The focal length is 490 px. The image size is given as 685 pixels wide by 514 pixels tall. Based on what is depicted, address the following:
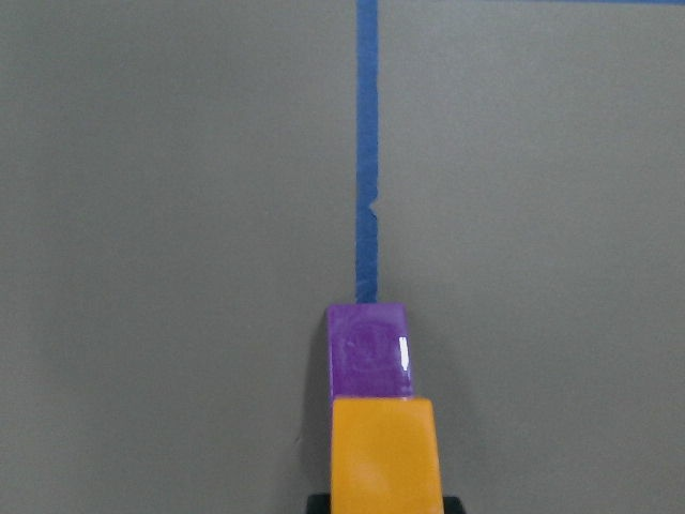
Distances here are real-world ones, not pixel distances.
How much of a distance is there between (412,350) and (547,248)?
75mm

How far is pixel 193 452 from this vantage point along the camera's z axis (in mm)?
208

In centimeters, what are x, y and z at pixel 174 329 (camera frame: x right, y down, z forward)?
(-7.3, 3.2, 21.3)

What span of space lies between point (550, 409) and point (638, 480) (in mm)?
47

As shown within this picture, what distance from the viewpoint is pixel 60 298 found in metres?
0.213

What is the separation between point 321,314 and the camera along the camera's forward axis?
215 mm

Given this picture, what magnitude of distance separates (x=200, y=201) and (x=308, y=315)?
0.069m

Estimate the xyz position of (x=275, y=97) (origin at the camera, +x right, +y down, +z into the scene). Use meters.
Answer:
(-0.031, -0.071, 0.225)

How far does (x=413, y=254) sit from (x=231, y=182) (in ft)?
0.285

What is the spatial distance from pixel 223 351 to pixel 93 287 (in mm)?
63

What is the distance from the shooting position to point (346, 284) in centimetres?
21.6

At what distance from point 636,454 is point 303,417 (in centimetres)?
14.4

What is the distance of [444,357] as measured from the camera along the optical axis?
214 mm

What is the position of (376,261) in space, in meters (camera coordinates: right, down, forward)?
(0.014, 0.003, 0.218)

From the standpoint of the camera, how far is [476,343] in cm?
21.5

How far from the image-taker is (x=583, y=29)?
0.758 ft

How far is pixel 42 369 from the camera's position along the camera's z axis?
210mm

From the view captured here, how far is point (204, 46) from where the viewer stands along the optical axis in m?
0.226
